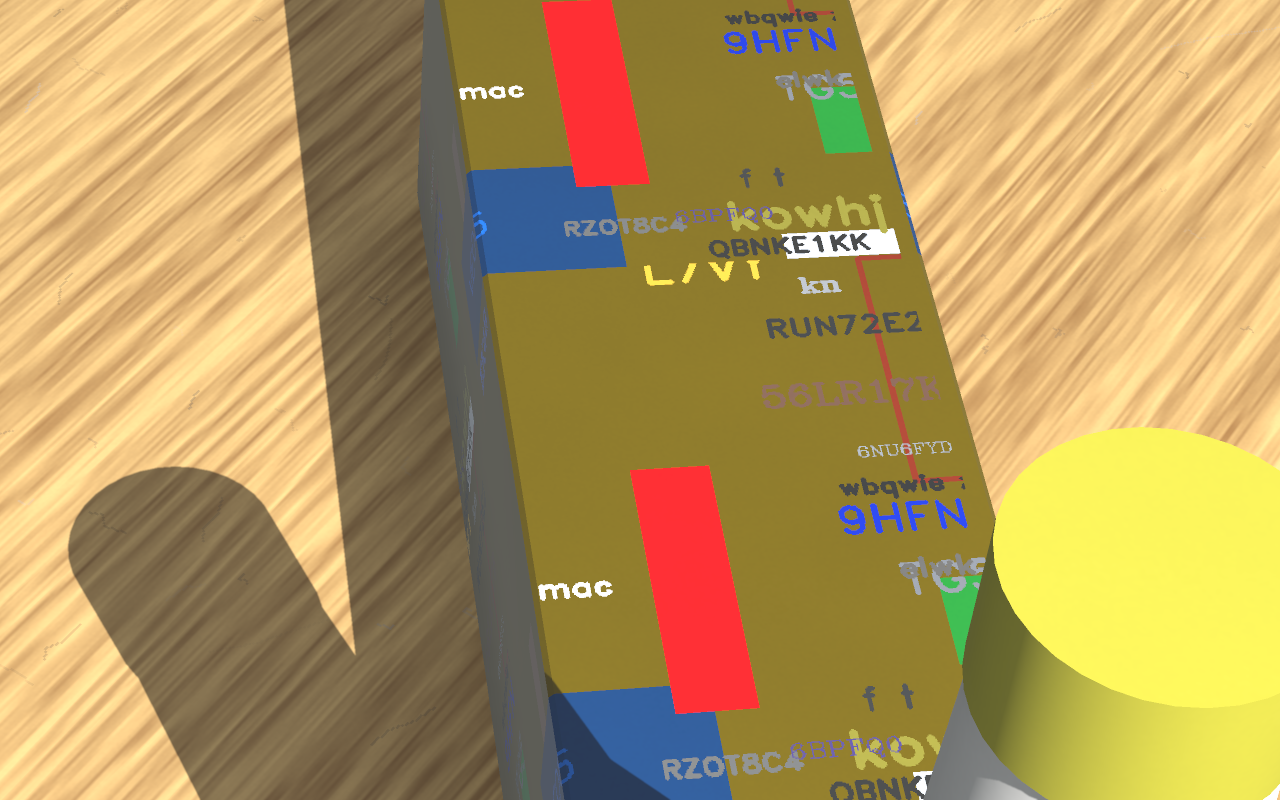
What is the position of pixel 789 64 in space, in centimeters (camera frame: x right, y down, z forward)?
(2.5, -5.7, 55.6)

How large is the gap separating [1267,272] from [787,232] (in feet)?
0.452

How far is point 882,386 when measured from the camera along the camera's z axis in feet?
1.664

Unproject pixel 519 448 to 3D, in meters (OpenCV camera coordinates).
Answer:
(-0.018, 0.007, 0.493)

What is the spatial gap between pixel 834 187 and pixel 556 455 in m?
0.076

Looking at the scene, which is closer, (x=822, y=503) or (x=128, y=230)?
(x=822, y=503)

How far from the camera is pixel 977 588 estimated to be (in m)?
0.481

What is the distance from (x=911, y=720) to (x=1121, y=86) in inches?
9.12

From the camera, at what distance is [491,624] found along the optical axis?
1.748ft

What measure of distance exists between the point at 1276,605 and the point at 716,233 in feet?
0.870

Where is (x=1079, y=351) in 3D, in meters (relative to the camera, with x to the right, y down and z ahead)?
(0.082, -0.009, 0.609)

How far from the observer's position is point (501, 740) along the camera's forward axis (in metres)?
0.527

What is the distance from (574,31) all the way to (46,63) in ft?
0.438

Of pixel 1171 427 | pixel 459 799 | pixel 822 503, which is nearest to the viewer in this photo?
pixel 822 503

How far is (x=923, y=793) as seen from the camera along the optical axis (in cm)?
45.5

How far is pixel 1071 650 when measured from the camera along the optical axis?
0.264 metres

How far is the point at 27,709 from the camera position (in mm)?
535

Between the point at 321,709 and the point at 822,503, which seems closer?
the point at 822,503

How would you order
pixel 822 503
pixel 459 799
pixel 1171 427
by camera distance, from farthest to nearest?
pixel 1171 427 → pixel 459 799 → pixel 822 503

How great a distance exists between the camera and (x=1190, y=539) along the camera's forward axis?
27.3cm

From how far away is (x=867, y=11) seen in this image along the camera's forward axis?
66.9cm

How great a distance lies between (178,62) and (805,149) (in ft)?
0.517
